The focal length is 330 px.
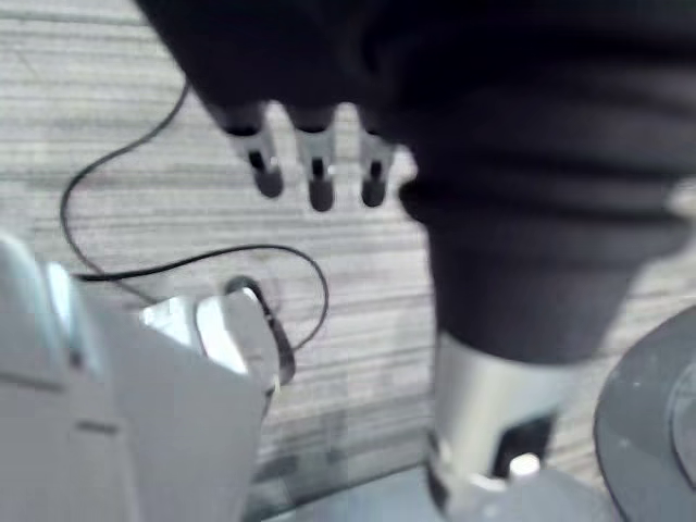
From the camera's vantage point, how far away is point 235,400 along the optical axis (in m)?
0.139

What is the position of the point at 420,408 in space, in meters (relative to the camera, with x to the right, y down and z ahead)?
(0.119, 0.264, 0.626)

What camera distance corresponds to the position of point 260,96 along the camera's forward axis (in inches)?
3.29

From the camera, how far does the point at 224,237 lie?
53.7 cm

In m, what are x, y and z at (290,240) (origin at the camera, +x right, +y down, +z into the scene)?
(-0.116, -0.050, 0.571)

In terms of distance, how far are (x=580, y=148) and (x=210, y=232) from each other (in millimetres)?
554

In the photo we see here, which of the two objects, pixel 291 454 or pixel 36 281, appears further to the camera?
pixel 291 454

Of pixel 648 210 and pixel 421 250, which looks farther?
pixel 421 250

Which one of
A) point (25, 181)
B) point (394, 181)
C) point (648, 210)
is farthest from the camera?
point (394, 181)

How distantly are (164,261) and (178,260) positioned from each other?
0.019 metres

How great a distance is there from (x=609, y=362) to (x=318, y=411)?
2.370 ft

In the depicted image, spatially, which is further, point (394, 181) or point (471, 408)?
point (394, 181)

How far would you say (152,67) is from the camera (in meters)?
0.514

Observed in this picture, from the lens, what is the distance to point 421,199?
0.195 feet

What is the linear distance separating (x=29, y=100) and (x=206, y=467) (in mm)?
624

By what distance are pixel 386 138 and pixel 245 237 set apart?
1.701 ft

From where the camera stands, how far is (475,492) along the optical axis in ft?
0.247

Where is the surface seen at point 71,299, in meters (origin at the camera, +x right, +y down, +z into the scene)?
(-0.057, 0.006, 0.065)

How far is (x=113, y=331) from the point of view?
0.244 feet

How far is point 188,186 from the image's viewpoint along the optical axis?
52.4 cm

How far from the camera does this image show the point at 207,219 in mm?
530

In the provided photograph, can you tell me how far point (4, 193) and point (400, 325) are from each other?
2.058 feet

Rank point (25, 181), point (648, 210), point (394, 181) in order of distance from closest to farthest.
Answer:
point (648, 210)
point (25, 181)
point (394, 181)
